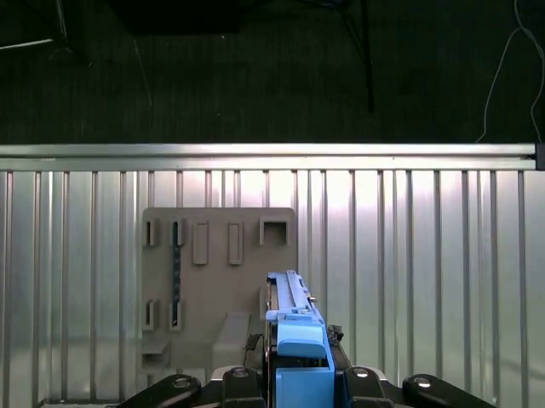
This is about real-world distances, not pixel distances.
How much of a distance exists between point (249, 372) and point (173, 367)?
1.312 ft

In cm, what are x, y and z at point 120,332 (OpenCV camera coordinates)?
(-20.9, 17.2, 45.9)

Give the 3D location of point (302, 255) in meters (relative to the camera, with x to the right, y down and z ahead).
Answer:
(0.041, 0.065, 0.463)

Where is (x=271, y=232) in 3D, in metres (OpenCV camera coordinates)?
(-0.002, 0.033, 0.453)

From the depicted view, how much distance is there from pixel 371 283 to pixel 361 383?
1.249ft

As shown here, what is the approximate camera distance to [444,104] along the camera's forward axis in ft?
4.21

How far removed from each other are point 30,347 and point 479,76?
1.57 m

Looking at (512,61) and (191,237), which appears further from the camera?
(512,61)

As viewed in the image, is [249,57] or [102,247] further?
[249,57]

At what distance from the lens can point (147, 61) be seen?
50.62 inches

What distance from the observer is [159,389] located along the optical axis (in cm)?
9.9

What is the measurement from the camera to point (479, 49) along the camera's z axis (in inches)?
51.05

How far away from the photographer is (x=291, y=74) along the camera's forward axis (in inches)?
50.31

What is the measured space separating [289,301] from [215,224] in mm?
284

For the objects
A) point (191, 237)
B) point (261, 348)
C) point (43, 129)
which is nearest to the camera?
point (261, 348)

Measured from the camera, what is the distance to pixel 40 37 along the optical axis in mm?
1157

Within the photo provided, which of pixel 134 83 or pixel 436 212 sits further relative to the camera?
pixel 134 83

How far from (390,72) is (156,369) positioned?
1271 mm

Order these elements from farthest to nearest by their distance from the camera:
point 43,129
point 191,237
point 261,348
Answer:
point 43,129, point 191,237, point 261,348

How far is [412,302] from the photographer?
0.46 metres

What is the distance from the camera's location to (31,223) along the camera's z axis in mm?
461

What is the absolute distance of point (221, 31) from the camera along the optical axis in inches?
50.69

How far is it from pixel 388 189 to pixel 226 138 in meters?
0.91
